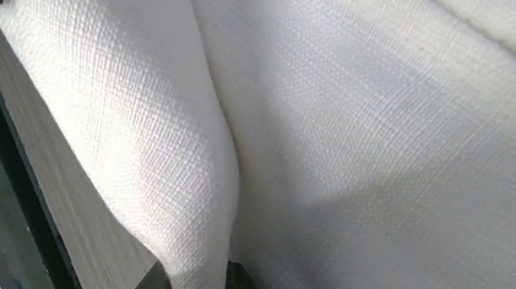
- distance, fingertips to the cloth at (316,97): 65 mm
